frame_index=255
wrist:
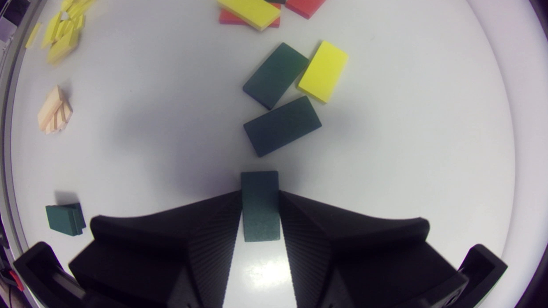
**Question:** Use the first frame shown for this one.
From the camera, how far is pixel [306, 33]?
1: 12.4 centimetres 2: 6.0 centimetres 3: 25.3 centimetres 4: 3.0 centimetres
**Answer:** 1

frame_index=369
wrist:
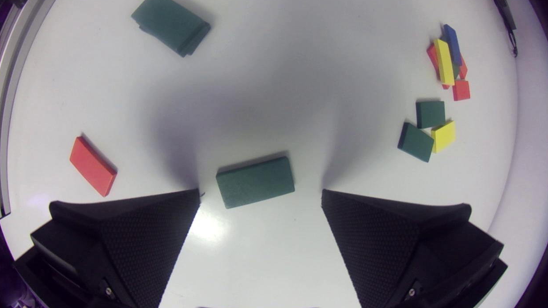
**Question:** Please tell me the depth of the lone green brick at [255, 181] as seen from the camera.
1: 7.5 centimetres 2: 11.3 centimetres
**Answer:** 2

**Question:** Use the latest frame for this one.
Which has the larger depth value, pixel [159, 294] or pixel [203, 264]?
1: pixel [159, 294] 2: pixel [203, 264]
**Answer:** 2

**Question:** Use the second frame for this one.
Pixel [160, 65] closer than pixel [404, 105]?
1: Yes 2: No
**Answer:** 1

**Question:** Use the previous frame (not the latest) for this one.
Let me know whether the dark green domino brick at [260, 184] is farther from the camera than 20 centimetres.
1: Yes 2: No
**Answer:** 2

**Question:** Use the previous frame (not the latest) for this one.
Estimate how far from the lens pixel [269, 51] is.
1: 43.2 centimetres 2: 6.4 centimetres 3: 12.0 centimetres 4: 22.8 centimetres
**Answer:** 3

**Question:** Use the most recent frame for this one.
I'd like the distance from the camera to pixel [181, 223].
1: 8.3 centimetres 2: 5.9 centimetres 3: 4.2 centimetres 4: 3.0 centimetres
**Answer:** 1

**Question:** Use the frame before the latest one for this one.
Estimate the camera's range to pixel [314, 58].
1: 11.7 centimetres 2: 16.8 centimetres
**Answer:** 1

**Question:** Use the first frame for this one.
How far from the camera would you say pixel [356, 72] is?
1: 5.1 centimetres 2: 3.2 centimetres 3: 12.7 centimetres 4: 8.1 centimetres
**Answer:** 3

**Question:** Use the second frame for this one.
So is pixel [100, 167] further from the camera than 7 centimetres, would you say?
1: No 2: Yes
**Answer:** 2

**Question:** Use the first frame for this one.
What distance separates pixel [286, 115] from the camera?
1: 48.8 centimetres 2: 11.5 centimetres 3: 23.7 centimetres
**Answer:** 2

